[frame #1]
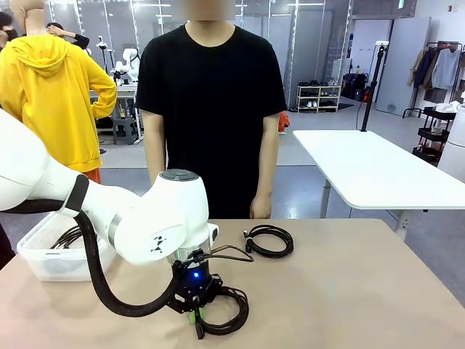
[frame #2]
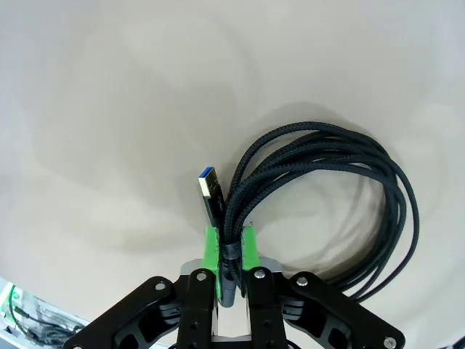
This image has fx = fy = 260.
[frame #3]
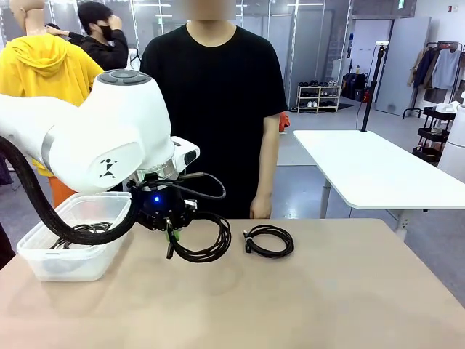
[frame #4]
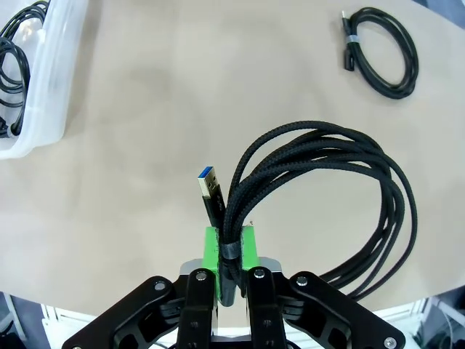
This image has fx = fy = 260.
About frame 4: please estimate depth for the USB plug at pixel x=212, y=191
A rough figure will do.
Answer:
14 cm
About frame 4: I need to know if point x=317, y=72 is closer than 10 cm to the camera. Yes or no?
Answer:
No
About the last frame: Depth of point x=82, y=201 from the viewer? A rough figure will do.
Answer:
33 cm
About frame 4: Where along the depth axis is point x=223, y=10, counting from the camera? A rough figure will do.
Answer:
32 cm
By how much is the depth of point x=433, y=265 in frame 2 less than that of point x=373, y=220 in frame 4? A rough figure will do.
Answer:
17 cm
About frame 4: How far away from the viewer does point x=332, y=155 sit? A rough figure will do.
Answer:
13 cm
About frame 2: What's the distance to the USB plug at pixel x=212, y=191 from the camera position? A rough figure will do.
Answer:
14 cm
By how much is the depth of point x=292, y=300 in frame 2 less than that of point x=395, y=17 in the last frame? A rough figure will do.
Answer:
25 cm
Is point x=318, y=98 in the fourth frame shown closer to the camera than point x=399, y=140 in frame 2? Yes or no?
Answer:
No
